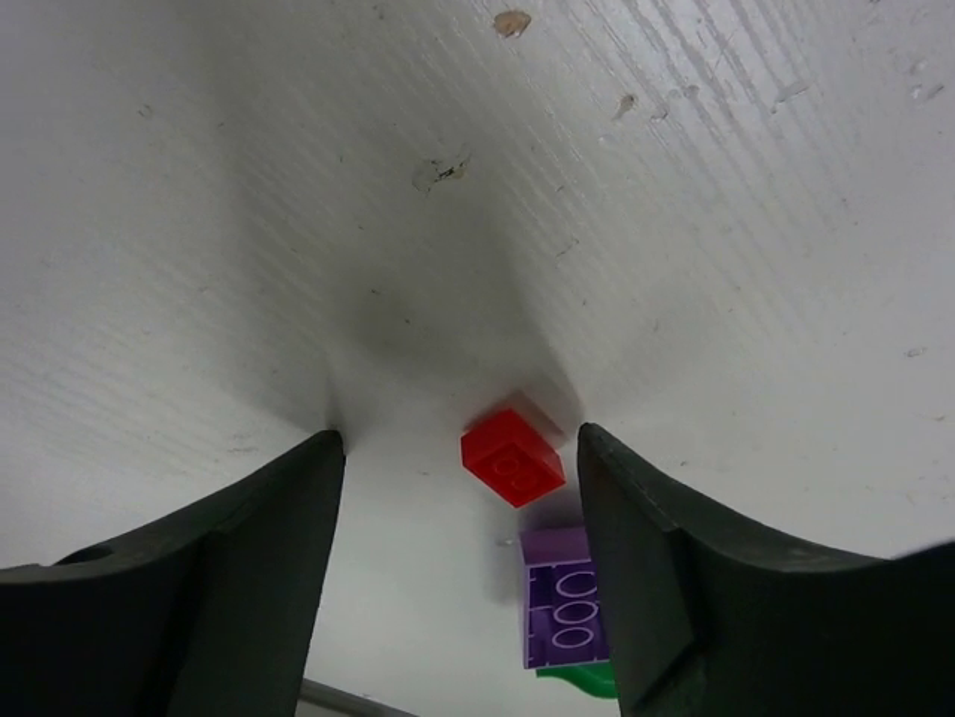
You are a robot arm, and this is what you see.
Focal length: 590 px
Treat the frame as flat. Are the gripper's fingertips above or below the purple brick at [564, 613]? above
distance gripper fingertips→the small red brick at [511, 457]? 14 millimetres
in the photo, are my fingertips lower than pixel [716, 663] no
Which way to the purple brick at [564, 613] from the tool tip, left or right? right
